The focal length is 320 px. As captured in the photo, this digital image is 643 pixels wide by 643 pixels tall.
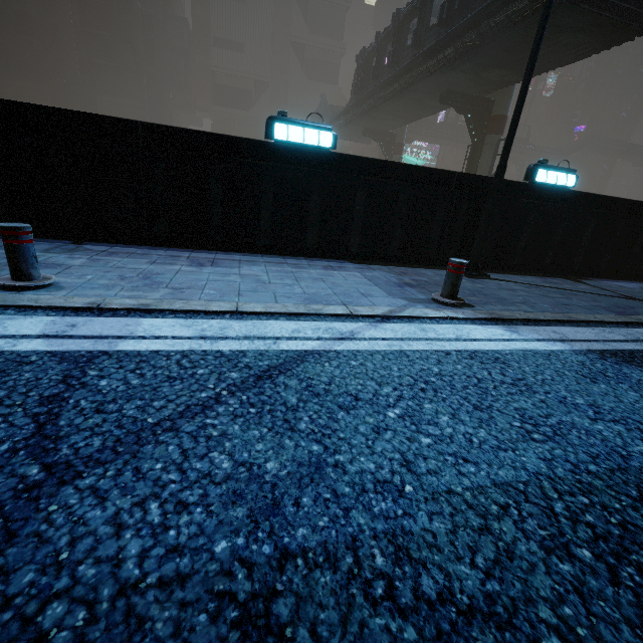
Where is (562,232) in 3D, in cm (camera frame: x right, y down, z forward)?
(579, -214, 774)

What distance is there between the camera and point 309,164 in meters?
6.06

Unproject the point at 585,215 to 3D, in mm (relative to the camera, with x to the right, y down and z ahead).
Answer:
(6322, -2541, 7707)

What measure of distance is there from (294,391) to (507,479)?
1.25 m

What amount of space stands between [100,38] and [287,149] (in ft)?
191

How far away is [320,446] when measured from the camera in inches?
65.4

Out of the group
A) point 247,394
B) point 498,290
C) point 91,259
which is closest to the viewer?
point 247,394

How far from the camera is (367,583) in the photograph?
3.58ft

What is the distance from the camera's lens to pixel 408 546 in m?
1.23

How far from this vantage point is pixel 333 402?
2029 millimetres

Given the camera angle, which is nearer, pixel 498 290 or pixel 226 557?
pixel 226 557

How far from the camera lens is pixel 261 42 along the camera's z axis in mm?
49938

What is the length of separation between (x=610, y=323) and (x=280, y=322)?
4709 mm

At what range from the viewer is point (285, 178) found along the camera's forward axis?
592 cm

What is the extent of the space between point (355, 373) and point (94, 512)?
5.45ft

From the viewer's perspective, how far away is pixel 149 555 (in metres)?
1.09

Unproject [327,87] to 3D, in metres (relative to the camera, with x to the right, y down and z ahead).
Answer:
(0.93, -39.35, 54.16)

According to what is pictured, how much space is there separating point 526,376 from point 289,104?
63400 millimetres

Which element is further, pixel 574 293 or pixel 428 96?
pixel 428 96

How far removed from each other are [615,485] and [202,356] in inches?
101

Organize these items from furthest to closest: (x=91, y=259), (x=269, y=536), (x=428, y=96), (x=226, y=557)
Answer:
1. (x=428, y=96)
2. (x=91, y=259)
3. (x=269, y=536)
4. (x=226, y=557)

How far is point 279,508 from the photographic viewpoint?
51.5 inches

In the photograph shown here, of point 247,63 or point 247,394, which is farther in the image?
point 247,63
